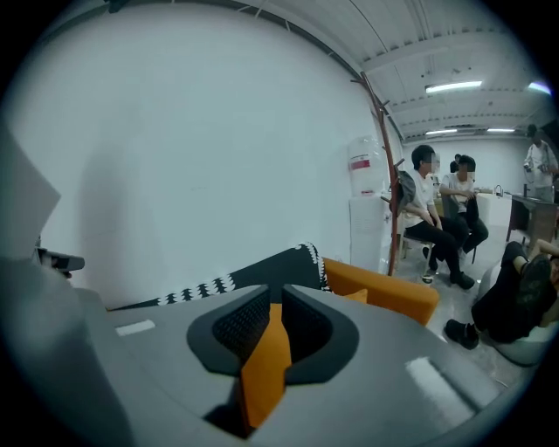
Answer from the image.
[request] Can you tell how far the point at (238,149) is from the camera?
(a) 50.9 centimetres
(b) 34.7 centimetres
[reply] (a)
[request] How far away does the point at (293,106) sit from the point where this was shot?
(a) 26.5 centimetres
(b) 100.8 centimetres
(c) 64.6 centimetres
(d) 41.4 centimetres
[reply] (c)
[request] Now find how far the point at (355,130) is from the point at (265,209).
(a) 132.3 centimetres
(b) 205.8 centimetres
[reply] (a)
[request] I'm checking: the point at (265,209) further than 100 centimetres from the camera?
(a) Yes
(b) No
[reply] (b)
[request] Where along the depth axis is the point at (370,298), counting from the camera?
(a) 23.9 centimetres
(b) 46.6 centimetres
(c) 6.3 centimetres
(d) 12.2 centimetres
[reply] (b)
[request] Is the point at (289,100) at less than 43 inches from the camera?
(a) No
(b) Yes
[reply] (b)
